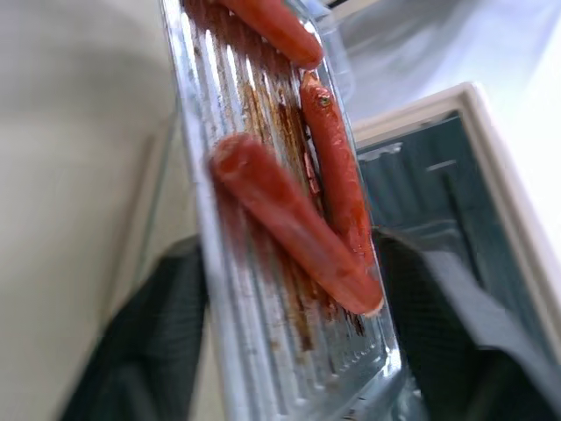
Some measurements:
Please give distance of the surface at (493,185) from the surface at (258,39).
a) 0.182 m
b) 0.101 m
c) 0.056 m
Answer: a) 0.182 m
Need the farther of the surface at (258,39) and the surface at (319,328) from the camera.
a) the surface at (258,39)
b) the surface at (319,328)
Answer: a) the surface at (258,39)
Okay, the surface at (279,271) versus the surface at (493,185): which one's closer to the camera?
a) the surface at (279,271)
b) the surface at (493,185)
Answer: a) the surface at (279,271)
